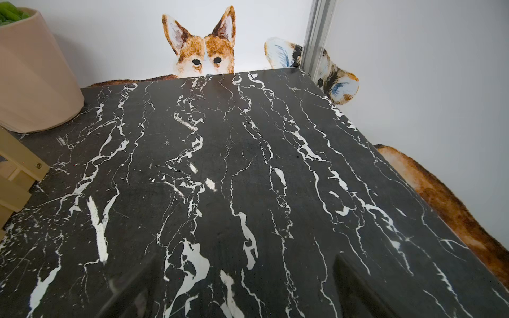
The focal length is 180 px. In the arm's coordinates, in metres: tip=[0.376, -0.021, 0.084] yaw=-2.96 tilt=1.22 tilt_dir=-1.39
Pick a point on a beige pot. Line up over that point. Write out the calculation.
Beige pot: pixel (41, 96)
Where the gripper would land: (247, 290)
Offset right in the image ~ -0.286 m
Offset up in the image ~ 0.198 m
Image right, in the arm's axes = (cos(yaw), sin(yaw)) = (cos(-2.96), sin(-2.96)) = (-0.984, -0.181)
Image up, in the arm's axes = (-sin(yaw), cos(yaw)) = (0.181, -0.984)
Move = offset right * image right + offset up * image up = -0.286 * (-0.984, -0.181) + 0.198 * (0.181, -0.984) = (0.317, -0.143) m
Goal = tip + move = (0.376, -0.021) + (0.317, -0.143) = (0.693, -0.164) m
Distance to move = sqrt(0.317**2 + (-0.143)**2) = 0.348 m
Lined up already (within 0.02 m)? 0.348 >= 0.02, so no
